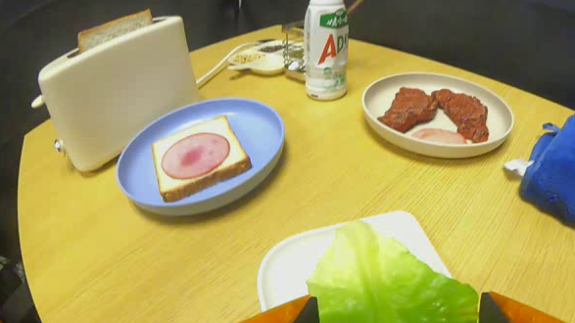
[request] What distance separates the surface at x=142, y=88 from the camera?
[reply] 404 mm.
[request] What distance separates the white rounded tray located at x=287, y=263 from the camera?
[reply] 239 mm.
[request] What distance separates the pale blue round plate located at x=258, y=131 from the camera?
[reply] 401 mm.
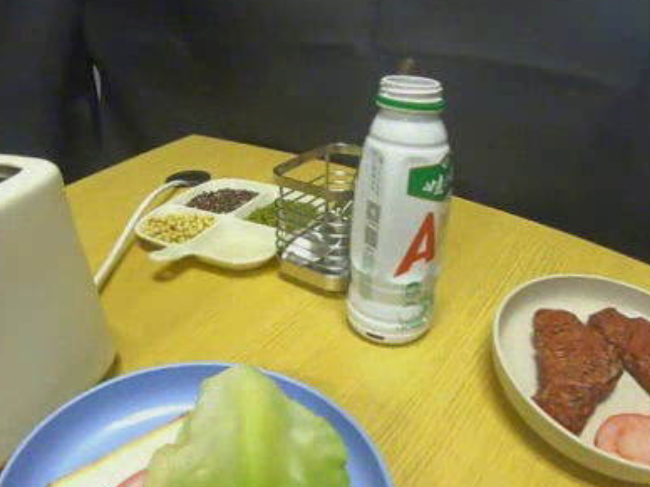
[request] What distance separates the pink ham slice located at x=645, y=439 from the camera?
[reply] 291 mm.
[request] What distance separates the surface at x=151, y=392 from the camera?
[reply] 301 mm.
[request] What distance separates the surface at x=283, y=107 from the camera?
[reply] 761 mm.
